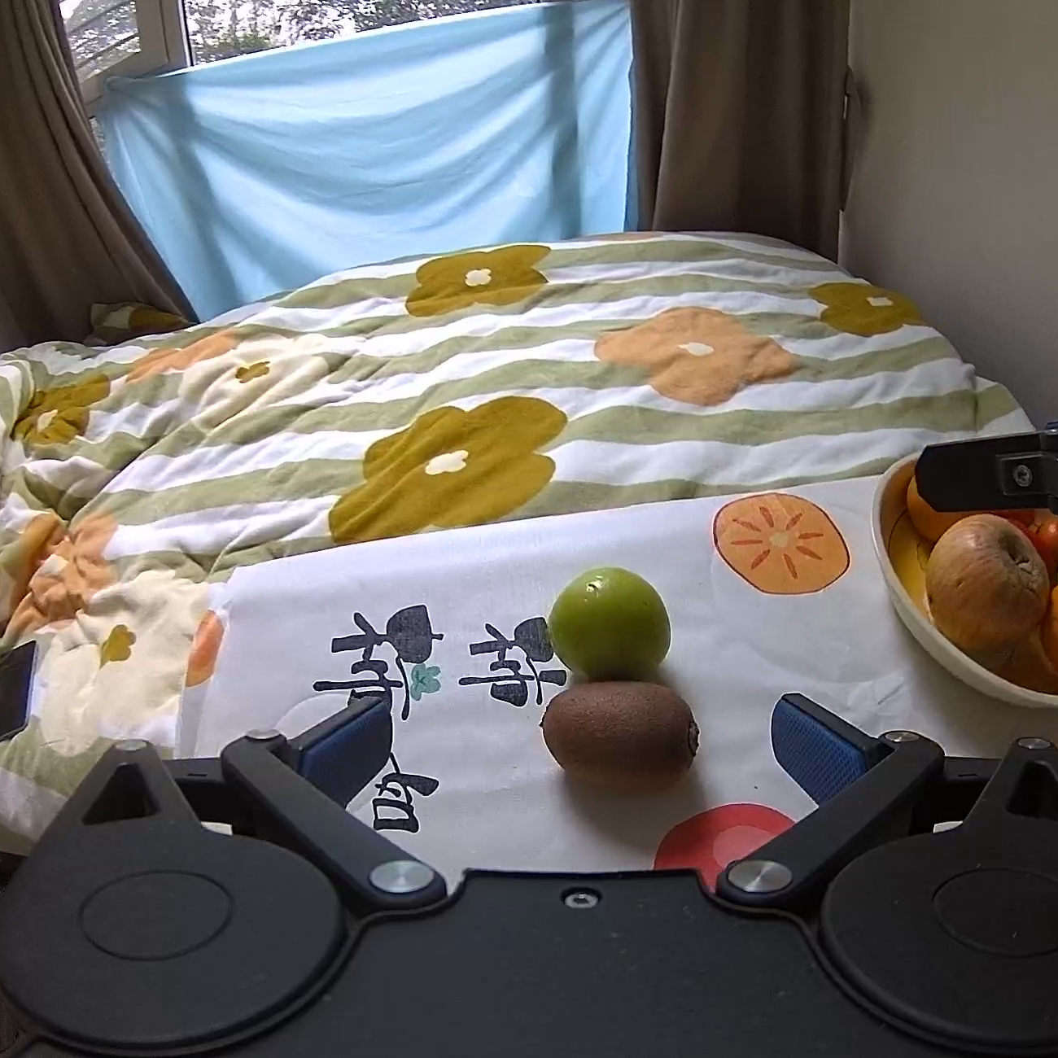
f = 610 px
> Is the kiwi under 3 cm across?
No.
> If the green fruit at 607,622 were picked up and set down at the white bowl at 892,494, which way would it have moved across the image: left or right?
Right.
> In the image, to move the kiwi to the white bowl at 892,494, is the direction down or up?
Up.
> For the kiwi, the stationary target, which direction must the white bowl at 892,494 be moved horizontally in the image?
Left.
